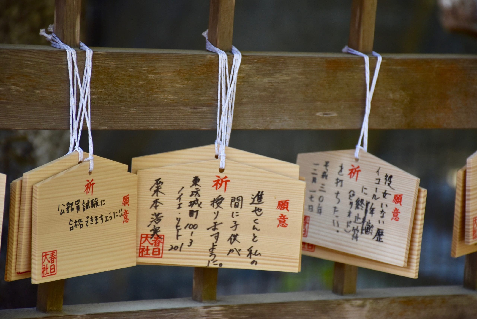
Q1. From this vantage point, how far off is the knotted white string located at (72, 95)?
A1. I'd say 59.3 cm.

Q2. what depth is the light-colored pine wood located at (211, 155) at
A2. Roughly 62.2 cm from the viewpoint.

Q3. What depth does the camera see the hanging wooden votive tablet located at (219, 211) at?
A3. It's about 62.2 cm away.

